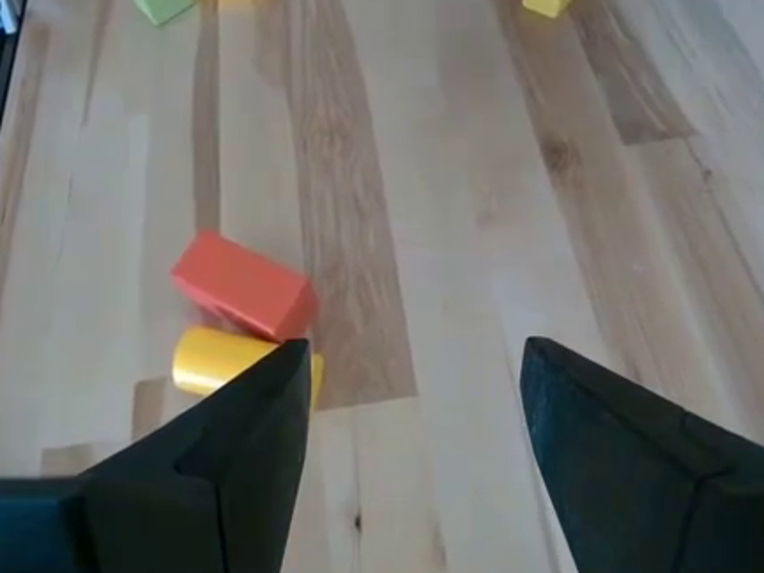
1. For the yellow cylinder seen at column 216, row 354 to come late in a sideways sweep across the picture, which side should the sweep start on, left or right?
right
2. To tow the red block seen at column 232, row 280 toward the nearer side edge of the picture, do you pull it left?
yes
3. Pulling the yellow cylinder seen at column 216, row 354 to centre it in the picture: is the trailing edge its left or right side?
left
